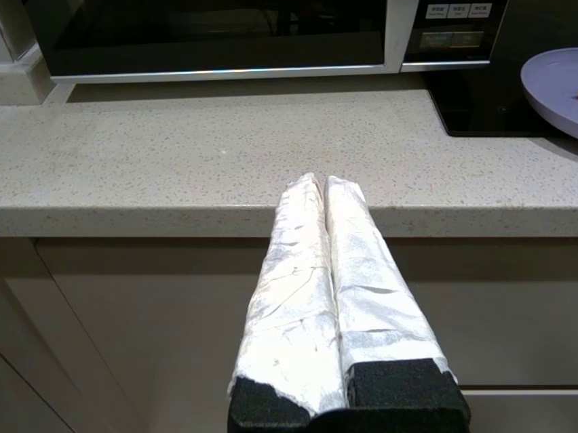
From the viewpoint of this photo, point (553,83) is 472 millimeters away.
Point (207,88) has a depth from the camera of 495 millimeters.
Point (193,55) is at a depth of 472 millimeters.
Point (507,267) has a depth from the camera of 430 millimeters.
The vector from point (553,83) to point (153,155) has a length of 423 millimeters.
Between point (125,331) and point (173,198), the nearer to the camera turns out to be point (173,198).
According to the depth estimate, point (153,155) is 414 millimeters from the camera.
